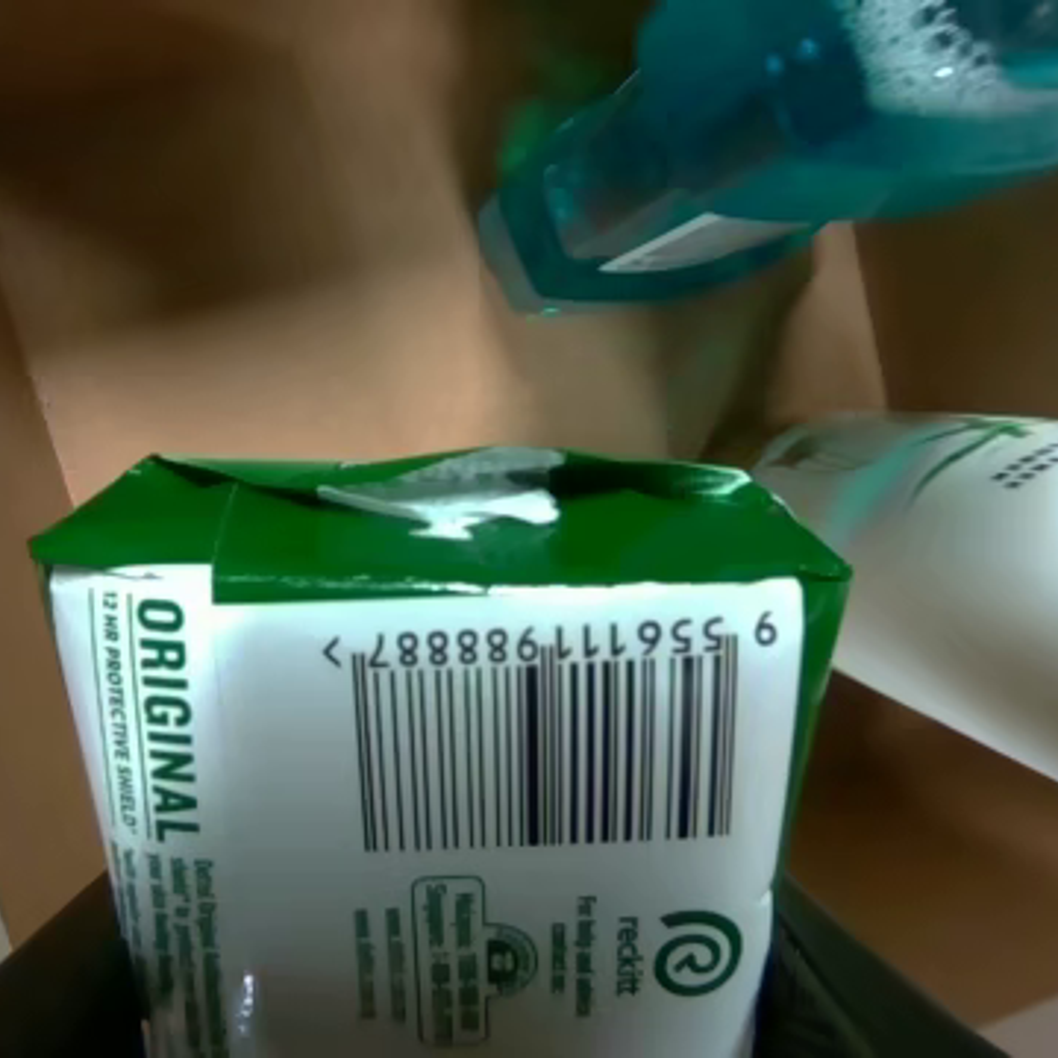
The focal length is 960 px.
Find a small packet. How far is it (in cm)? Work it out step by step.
Pixel: (442, 671)
Edge pixels: (86, 753), (803, 753)
Span in the image = 803 − 86 = 717 px
Actual span ≈ 4.8 cm
Depth = focal length × actual span / span in the image = 960 × 4.8 / 717 = 6.4 cm
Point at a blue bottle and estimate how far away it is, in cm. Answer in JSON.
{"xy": [809, 113], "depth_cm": 8.2}
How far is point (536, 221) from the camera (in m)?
0.17
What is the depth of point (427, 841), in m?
0.07
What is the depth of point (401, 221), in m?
0.20
